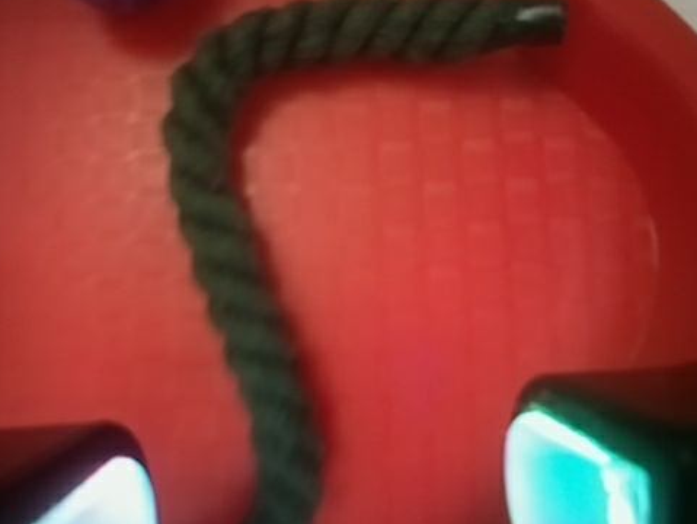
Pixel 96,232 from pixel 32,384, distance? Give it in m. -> 0.032 meters
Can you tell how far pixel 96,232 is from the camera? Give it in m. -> 0.091 meters
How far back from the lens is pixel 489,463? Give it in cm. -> 9.0 centimeters
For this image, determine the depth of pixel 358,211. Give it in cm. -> 9.3 centimeters
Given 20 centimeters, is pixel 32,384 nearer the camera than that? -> yes
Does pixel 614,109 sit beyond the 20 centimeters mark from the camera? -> no
